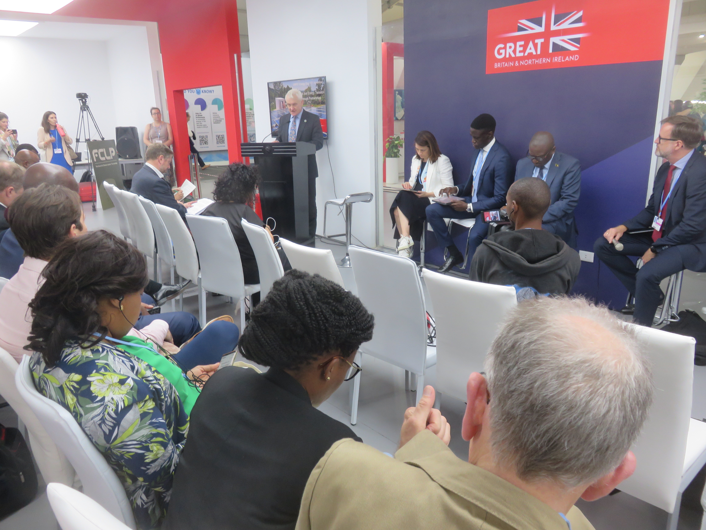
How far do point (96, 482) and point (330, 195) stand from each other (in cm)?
542

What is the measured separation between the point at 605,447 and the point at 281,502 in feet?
1.87

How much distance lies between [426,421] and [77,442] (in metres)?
0.75

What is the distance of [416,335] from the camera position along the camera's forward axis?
2.18m

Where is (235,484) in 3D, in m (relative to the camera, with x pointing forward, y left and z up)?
(0.92, 0.22, -0.41)

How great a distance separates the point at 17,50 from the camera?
11.2 m

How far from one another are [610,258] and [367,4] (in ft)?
11.7

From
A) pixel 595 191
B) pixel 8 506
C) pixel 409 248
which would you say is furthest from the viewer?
pixel 409 248

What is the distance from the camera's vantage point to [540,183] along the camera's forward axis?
2.39 m

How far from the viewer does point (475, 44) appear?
441 centimetres

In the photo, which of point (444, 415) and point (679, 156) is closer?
point (444, 415)

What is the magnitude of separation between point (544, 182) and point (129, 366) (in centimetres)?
213

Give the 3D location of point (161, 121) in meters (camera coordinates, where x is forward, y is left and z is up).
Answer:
(9.91, 3.90, 2.91)

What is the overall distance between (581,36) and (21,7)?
7.57m

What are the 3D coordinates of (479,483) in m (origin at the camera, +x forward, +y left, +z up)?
(0.62, -0.16, -0.28)

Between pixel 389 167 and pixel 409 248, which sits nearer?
pixel 409 248

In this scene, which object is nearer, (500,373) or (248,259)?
(500,373)

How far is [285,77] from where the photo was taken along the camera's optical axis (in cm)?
655

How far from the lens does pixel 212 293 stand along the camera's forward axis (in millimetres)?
4527

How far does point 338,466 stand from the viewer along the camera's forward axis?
0.69 metres

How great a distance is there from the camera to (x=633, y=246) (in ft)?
11.5

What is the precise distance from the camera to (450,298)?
189 centimetres

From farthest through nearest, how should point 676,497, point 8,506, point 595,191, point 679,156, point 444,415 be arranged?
1. point 595,191
2. point 679,156
3. point 444,415
4. point 8,506
5. point 676,497
